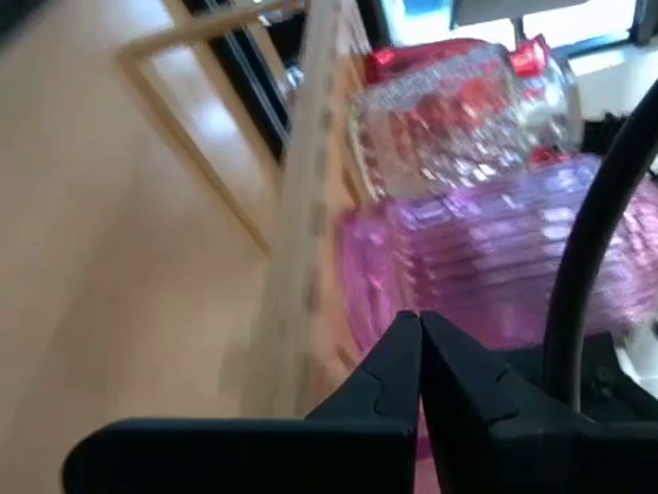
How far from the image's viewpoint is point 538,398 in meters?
0.061

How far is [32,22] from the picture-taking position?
0.255 m

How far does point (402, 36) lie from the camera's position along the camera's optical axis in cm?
87.1

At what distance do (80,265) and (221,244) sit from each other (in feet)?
0.493

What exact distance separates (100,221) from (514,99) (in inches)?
9.56

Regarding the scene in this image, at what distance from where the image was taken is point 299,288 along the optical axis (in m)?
0.122

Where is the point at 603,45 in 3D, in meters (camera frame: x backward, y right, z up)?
(-3.143, 2.075, 1.522)

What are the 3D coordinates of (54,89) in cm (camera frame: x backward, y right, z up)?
(-26.9, -15.6, 9.0)

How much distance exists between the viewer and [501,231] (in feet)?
0.481

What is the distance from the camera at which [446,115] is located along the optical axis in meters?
0.197

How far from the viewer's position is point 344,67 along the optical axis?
8.83 inches

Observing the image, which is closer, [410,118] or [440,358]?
[440,358]

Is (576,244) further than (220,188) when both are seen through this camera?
No

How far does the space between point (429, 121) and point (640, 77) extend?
12.560ft

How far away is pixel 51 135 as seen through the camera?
26.1cm

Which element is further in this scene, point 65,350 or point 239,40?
point 239,40

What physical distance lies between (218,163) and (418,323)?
36.5 centimetres

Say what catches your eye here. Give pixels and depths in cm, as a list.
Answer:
- ribbed pink vase [535, 268]: 14.1 cm
